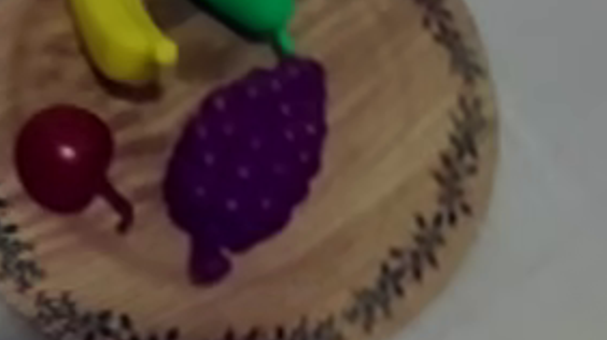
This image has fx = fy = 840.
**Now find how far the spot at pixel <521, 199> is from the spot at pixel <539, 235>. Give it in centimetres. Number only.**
2.3

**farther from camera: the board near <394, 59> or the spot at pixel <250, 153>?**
board near <394, 59>

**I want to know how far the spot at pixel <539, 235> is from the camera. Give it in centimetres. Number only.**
46.5

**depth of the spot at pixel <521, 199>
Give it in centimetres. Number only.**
47.0

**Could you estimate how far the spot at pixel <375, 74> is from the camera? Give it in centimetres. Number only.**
47.1

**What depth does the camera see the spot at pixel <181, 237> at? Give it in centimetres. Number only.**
41.4

